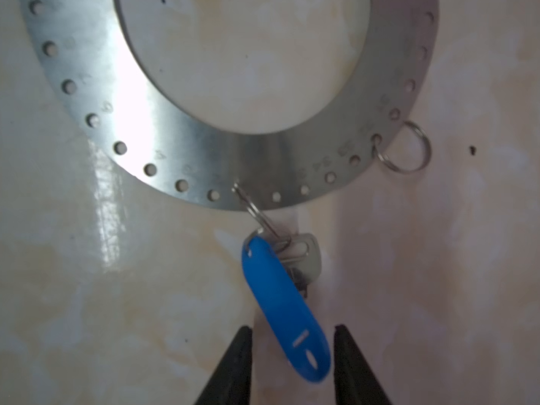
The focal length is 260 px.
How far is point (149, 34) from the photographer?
0.089 m

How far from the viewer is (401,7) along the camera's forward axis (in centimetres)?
9.4

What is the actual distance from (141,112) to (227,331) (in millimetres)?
84

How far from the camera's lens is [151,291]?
0.101 metres

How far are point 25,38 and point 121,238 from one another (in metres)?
0.065

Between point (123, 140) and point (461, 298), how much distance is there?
0.520 feet

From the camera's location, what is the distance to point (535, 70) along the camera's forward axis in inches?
4.11

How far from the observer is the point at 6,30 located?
0.278 feet

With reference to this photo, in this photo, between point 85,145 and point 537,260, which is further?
point 537,260

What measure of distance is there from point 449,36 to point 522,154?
63 mm

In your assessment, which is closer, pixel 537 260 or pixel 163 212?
pixel 163 212

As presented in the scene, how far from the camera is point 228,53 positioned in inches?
3.61

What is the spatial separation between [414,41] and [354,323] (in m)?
0.114

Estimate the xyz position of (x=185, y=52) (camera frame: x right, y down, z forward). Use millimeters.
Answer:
(-29, -49, 90)

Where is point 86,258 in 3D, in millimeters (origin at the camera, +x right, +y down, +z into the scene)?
(-64, 18, 97)

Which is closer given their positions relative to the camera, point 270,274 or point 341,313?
point 270,274

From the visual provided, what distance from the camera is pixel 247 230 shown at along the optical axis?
0.102 meters

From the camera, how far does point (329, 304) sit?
0.110 m

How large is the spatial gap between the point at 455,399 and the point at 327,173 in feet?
0.426

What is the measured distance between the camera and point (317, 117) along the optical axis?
0.320 feet

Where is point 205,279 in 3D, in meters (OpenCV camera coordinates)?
(-0.024, 0.028, 0.103)
